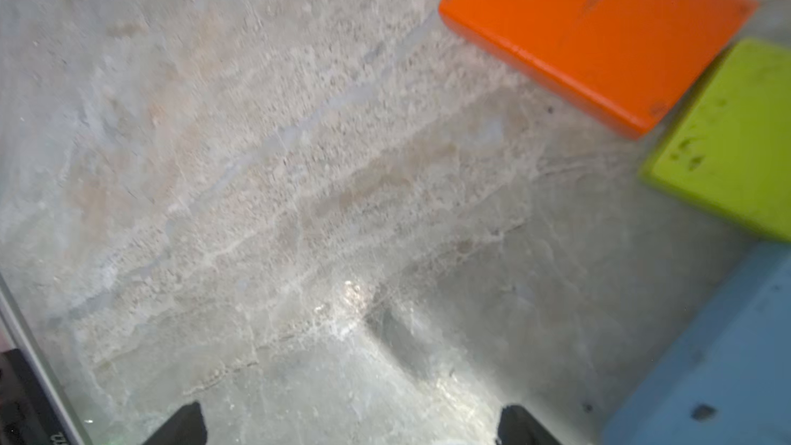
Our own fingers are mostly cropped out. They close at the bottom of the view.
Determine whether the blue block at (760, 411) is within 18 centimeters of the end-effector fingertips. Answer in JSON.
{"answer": true}
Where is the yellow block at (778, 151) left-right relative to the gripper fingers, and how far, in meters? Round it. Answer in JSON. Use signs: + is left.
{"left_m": -0.09}
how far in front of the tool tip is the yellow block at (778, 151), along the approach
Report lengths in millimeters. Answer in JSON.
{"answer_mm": 10}
